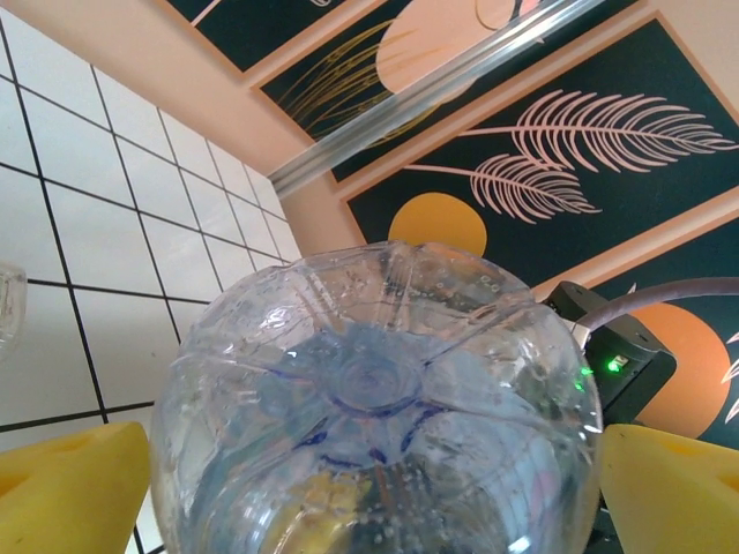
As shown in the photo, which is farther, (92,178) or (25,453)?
(92,178)

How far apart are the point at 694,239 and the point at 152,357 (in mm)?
762

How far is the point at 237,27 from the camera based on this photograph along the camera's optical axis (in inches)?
22.42

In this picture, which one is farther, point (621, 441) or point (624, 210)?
point (624, 210)

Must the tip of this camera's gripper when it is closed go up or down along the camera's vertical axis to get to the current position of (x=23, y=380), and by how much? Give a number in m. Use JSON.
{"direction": "down", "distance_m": 0.028}

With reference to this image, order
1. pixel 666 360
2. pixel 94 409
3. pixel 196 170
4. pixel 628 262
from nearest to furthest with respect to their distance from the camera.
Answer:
pixel 666 360 → pixel 94 409 → pixel 196 170 → pixel 628 262

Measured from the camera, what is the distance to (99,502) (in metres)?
0.078

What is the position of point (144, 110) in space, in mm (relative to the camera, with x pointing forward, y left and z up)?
(573, 281, 214)

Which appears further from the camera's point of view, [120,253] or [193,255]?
[193,255]

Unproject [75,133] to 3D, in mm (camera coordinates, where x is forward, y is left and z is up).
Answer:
(434, 280, 141)

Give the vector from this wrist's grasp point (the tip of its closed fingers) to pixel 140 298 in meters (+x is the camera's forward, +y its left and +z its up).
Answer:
(0.312, 0.204, 0.017)

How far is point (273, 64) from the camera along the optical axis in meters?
0.652

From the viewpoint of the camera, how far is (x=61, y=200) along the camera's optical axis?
14.85 inches

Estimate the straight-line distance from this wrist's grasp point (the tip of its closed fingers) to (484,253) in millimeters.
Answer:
739

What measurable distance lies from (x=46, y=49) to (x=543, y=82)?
725mm

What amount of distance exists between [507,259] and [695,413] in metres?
0.357

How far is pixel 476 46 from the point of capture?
0.806 m

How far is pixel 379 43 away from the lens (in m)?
0.705

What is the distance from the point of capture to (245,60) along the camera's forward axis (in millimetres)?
623

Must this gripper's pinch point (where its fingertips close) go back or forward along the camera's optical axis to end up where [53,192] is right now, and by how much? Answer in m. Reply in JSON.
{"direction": "forward", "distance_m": 0.280}

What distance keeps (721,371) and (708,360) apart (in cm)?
2.1

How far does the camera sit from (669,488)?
7.4cm

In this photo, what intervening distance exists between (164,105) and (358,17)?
0.973 feet

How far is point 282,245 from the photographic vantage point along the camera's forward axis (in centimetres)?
77.7

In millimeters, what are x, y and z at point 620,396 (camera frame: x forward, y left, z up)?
(225, -126, -58)

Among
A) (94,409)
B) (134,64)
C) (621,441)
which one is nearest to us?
(621,441)

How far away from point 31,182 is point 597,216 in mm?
752
